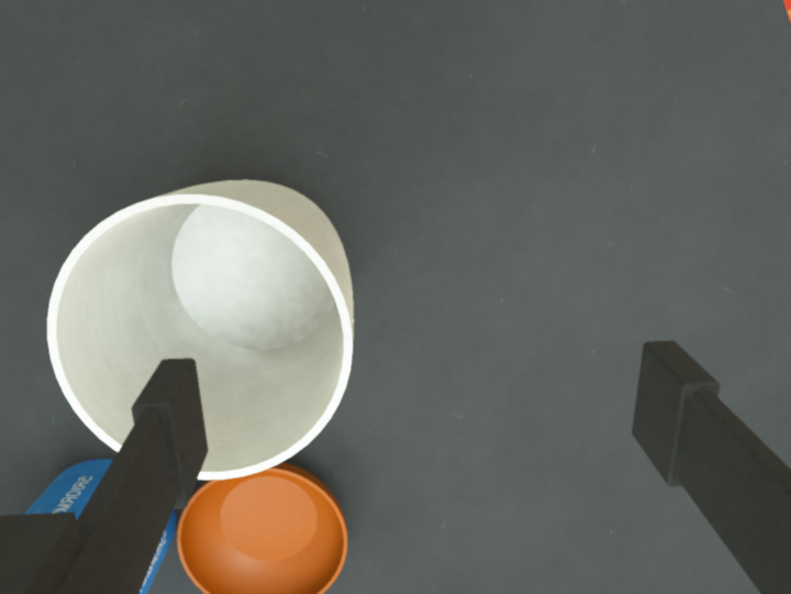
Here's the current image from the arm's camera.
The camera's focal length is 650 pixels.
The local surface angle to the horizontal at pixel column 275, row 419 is 89 degrees.
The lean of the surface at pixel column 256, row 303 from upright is 90 degrees.
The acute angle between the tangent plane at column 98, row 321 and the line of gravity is 1 degree.
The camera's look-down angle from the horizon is 75 degrees.
